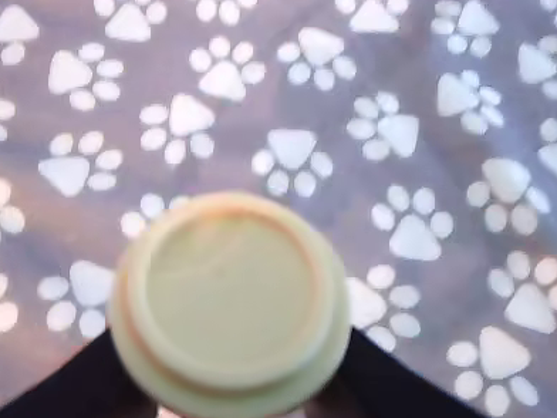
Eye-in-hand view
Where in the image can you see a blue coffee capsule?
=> The camera can't see the blue coffee capsule from here.
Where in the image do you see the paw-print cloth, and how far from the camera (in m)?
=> 411,37, 0.298 m
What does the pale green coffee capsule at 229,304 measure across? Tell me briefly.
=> Just about 0.032 m.
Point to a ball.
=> This photo doesn't show any ball.
